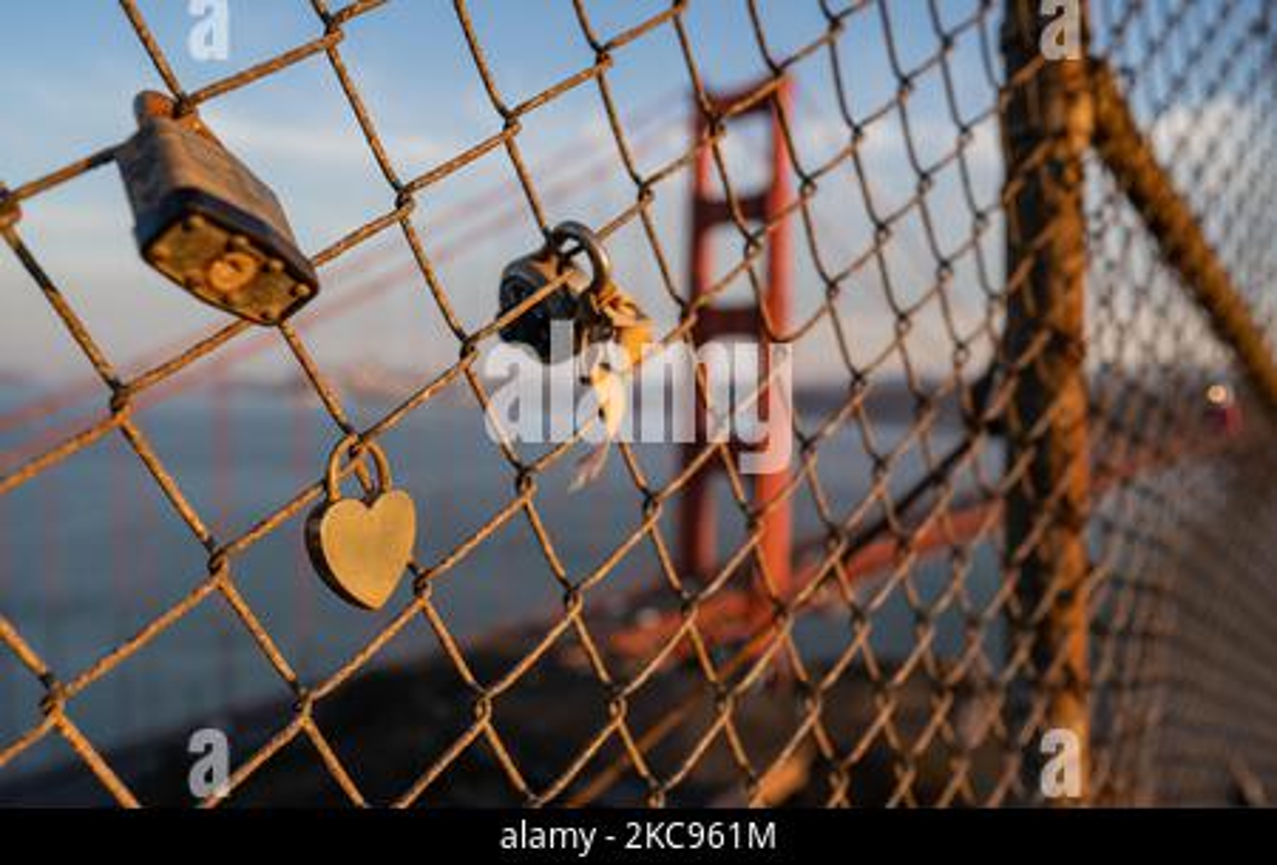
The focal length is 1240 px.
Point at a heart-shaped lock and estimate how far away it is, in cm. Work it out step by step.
Position in the image: (361, 534)
Endpoints: (356, 438), (364, 608)
Apparent span = sqrt((364 - 356)**2 + (608 - 438)**2) = 170 px
Real span ~ 4.8 cm
Depth = focal length * real span / apparent span = 1240 * 4.8 / 170 = 35.0 cm
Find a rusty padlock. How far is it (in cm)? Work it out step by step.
Position in the image: (211, 219)
Endpoints: (134, 106), (288, 316)
Apparent span = sqrt((288 - 134)**2 + (316 - 106)**2) = 260 px
Real span ~ 5.9 cm
Depth = focal length * real span / apparent span = 1240 * 5.9 / 260 = 28.1 cm
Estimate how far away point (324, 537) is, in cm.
33.4
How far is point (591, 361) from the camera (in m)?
0.433
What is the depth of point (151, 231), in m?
0.271
